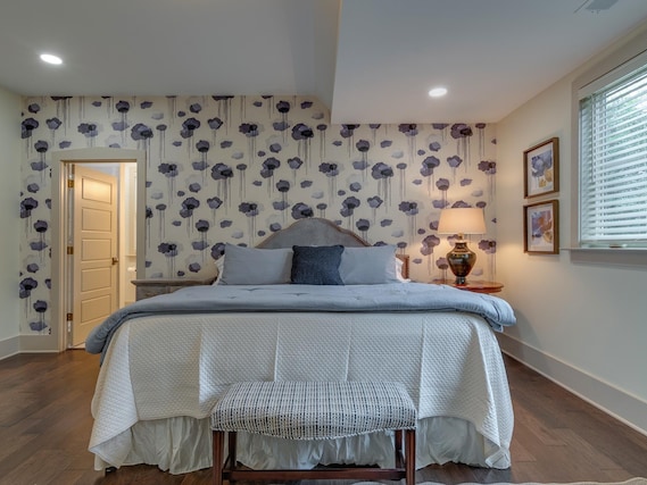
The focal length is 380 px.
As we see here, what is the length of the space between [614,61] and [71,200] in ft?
15.1

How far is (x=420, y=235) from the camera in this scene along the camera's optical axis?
381 centimetres

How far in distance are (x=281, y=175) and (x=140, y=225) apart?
1.46 metres

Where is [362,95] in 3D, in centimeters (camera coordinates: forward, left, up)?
(307, -31, 118)

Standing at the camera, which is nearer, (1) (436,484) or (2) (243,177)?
(1) (436,484)

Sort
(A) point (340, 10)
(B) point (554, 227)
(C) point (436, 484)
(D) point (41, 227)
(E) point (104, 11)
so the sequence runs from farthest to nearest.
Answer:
1. (D) point (41, 227)
2. (B) point (554, 227)
3. (E) point (104, 11)
4. (A) point (340, 10)
5. (C) point (436, 484)

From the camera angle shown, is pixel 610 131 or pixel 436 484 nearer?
pixel 436 484

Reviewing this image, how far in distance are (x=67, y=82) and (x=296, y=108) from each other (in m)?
2.07

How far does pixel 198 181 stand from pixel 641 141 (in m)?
3.42

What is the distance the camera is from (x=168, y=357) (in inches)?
67.4

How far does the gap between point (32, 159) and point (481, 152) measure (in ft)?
14.6

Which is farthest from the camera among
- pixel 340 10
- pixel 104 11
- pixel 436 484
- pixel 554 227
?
pixel 554 227

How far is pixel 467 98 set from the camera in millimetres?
3146

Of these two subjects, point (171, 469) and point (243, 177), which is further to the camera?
point (243, 177)

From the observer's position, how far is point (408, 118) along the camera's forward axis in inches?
144

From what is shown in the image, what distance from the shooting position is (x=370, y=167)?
379cm

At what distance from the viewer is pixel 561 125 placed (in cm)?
285

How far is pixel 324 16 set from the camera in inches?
91.2

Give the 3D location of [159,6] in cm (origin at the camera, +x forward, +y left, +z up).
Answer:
(230, 100, 144)

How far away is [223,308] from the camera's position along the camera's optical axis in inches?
69.9

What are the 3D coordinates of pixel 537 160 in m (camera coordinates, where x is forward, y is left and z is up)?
(3.11, -1.73, 0.67)

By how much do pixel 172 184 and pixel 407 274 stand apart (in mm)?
2479

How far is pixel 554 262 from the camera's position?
9.60 ft
